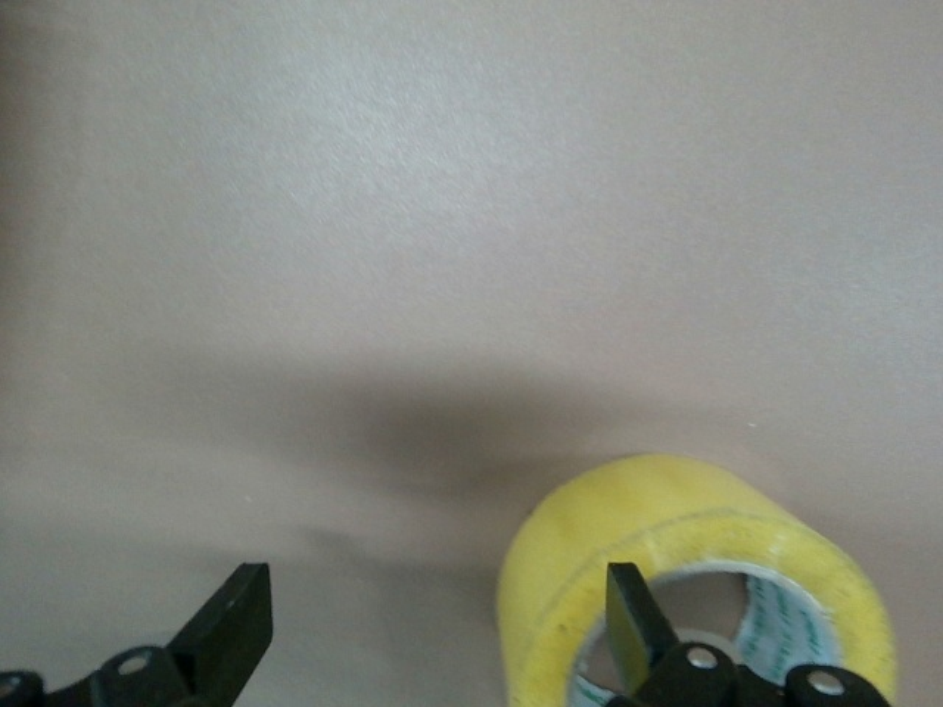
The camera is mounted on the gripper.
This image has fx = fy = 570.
What's the lateral misalignment of the tape relative to the jaws in millimeters? Reply in plain English. Answer: Roughly 63 millimeters to the right.
State the up/down offset of the tape from the gripper's pointing line in the gripper's own frame. [millimeters] Reply in plain English. Answer: You need 22 millimeters up.
camera to the tape distance pls
[millimeters] Reply in plain English. Answer: The camera is 151 millimeters from the tape.
